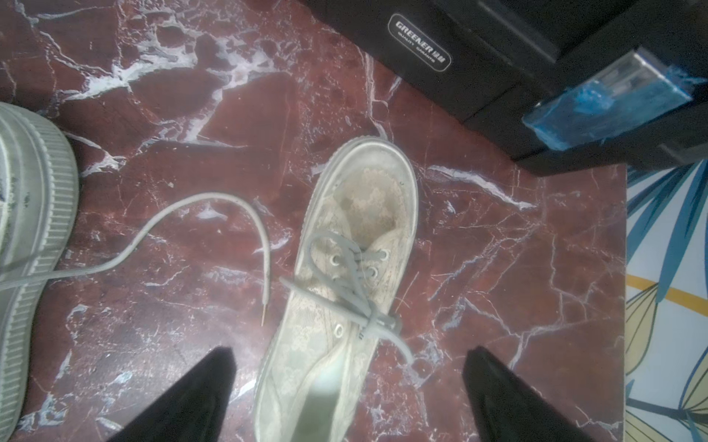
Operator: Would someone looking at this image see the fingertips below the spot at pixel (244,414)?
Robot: No.
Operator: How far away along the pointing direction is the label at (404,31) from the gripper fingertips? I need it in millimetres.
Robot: Roughly 186 millimetres.
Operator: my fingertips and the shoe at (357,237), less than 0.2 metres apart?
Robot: Yes.
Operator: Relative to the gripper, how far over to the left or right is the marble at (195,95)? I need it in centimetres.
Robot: Left by 14.4 centimetres.
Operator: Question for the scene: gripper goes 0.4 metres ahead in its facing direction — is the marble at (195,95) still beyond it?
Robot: No.
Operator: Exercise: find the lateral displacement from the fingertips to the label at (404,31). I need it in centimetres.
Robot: Right by 4.5 centimetres.
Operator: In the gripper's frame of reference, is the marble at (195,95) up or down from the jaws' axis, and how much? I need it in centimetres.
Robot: Up by 7.9 centimetres.
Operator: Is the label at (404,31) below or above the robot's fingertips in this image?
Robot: Above.
